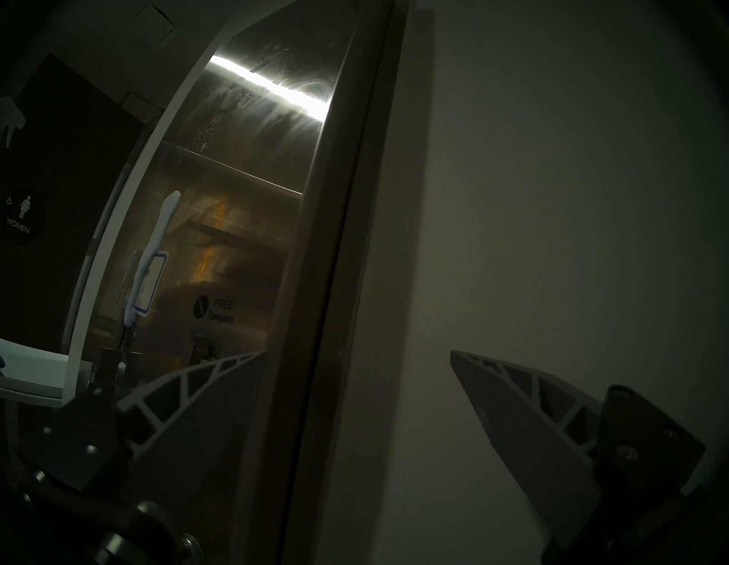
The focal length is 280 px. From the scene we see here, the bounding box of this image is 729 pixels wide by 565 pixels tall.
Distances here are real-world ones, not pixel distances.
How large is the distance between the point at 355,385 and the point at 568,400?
0.437ft

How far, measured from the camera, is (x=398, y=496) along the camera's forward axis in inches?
5.77

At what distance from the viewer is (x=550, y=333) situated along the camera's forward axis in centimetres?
14.3

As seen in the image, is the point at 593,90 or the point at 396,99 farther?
the point at 396,99

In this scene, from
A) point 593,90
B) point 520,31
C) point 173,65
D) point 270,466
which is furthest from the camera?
point 173,65

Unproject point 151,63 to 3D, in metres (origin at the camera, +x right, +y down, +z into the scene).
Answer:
(-1.301, -1.355, 1.352)

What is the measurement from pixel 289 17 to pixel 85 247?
6.082 ft

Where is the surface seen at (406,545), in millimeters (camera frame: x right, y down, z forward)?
(27, 152, 134)

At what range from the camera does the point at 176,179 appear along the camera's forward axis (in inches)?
10.44

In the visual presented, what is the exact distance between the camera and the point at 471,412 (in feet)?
0.483

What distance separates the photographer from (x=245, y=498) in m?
0.127

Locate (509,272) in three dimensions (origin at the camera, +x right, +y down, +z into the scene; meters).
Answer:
(0.091, -0.005, 0.163)

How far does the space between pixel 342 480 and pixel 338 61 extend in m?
0.309

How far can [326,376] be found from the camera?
7.23 inches

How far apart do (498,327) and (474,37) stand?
288mm

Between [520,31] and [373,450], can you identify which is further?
[520,31]

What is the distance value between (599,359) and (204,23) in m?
2.029

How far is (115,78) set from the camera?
4.377 ft

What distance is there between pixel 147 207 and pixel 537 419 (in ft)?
1.229

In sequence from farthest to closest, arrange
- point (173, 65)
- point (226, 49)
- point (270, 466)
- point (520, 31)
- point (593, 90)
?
point (173, 65)
point (226, 49)
point (520, 31)
point (593, 90)
point (270, 466)

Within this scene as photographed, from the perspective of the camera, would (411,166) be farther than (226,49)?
No

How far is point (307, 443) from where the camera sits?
173mm

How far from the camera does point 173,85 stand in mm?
1502
